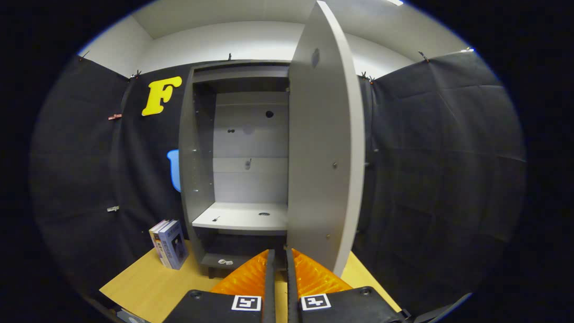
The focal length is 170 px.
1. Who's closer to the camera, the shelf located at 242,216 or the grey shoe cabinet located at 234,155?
shelf
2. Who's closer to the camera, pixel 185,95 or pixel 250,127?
pixel 185,95
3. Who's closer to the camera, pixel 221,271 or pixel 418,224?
pixel 221,271
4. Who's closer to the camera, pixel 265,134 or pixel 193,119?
pixel 193,119
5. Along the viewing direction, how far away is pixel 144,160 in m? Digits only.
0.807
